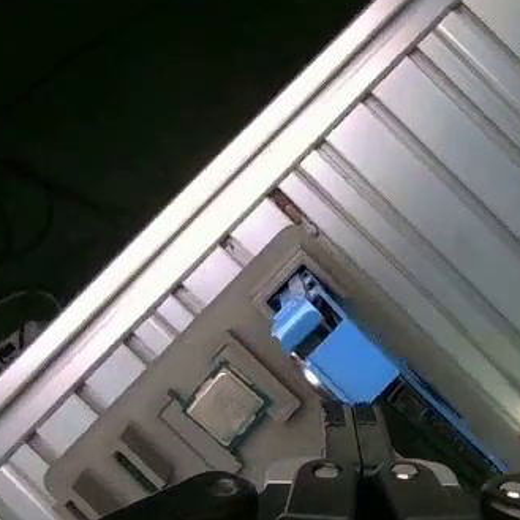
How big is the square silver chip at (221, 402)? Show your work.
Physical span ≈ 3.5 cm
Endpoints: (202, 385), (248, 427)
Span in the image = sqrt((248 - 202)^2 + (427 - 385)^2) = 62 px
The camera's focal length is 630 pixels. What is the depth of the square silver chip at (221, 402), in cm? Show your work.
Distance = focal length * physical span / span in the image = 630 * 3.5 / 62 = 35.6 cm
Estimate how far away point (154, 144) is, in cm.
119.7
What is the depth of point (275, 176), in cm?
37.2
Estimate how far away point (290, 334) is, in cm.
20.5
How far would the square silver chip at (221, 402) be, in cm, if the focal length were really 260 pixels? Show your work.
Distance = focal length * physical span / span in the image = 260 * 3.5 / 62 = 14.7 cm
